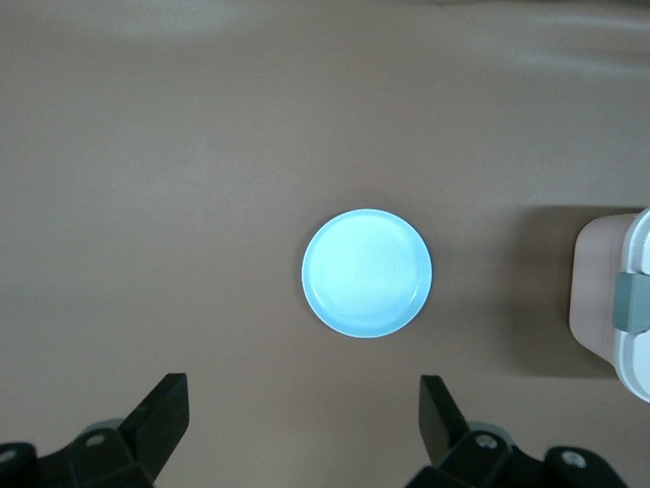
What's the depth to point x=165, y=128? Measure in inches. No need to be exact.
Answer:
22
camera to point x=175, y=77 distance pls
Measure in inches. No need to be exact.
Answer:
22
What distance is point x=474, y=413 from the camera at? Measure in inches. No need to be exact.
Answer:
24
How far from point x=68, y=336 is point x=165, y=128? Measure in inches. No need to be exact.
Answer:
14
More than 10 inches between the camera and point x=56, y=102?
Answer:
Yes
